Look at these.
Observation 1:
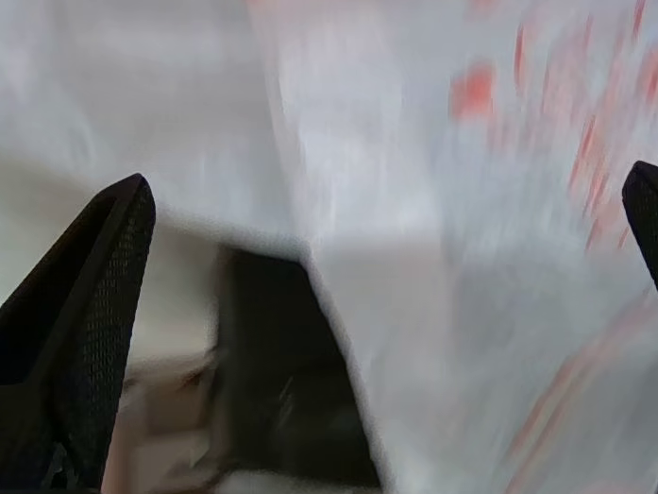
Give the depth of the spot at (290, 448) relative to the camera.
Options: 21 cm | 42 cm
42 cm

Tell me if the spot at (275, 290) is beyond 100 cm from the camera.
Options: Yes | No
No

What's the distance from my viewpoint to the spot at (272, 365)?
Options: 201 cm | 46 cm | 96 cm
46 cm

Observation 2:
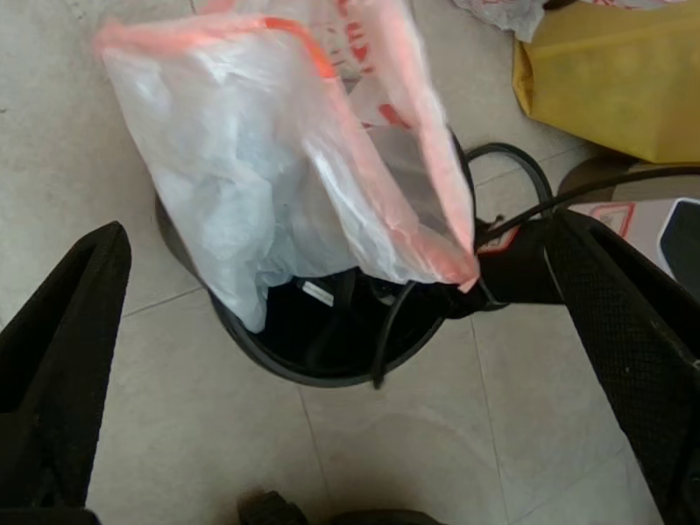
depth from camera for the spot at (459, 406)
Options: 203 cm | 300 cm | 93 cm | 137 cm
93 cm

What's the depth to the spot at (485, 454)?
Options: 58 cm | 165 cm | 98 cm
98 cm

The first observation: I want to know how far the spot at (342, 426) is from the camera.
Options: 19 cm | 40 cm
40 cm

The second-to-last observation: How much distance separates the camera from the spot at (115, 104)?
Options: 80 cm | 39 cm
39 cm

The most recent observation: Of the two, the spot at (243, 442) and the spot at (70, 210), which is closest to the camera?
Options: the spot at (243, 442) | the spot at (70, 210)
the spot at (70, 210)

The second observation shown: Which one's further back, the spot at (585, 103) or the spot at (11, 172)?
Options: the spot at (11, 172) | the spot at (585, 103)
the spot at (585, 103)

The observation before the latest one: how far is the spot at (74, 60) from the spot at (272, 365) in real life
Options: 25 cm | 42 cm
25 cm

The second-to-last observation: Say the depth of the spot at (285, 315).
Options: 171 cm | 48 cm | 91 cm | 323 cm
48 cm

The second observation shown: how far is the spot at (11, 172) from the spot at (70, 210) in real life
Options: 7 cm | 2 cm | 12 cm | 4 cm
7 cm

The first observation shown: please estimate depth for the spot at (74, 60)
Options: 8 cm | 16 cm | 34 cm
34 cm

